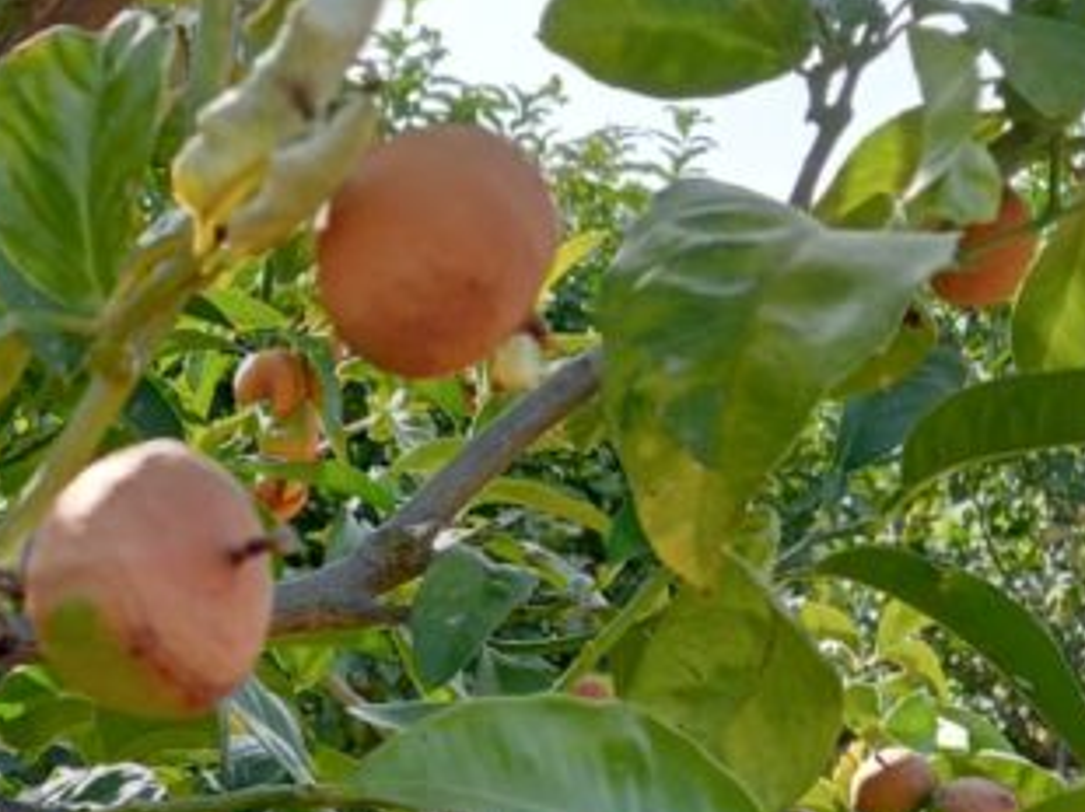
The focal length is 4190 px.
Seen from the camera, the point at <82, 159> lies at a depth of 28 inches.
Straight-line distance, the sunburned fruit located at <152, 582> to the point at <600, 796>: 3 inches.
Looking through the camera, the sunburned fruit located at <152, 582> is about 26 inches away.
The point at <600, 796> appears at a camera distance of 26 inches.
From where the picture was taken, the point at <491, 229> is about 29 inches away.
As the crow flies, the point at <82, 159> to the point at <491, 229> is 3 inches.
